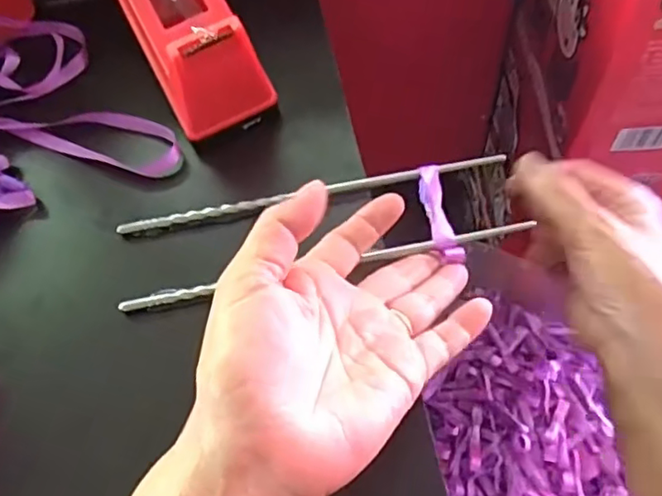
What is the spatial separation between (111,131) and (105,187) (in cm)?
4.3

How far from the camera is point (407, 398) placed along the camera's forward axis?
0.784ft

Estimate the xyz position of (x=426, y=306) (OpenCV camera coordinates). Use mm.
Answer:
(44, 27, 286)

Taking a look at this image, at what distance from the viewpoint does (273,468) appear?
20.4cm

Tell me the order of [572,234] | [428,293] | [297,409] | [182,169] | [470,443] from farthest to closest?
[470,443]
[182,169]
[572,234]
[428,293]
[297,409]

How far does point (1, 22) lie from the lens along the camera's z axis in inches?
16.83

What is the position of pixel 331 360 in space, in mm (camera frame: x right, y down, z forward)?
(0, 44, 242)

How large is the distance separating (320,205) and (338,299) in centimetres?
4.1

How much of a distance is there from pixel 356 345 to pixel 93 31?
14.45 inches

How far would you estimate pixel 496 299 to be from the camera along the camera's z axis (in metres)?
0.768

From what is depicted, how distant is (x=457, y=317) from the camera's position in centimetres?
28.0

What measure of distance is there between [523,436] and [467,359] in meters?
0.114

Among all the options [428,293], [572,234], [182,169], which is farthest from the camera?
[182,169]

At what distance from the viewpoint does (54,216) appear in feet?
1.198

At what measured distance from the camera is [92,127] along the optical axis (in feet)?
1.296

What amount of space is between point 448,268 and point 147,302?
160mm

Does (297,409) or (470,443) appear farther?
(470,443)

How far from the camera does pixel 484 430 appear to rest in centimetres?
65.7

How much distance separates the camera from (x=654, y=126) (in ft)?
1.671

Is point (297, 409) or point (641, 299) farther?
point (641, 299)

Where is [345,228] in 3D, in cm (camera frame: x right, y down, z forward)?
(0.7, -0.9, 29.8)

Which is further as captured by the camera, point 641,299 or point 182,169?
point 182,169

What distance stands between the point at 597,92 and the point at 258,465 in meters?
0.396
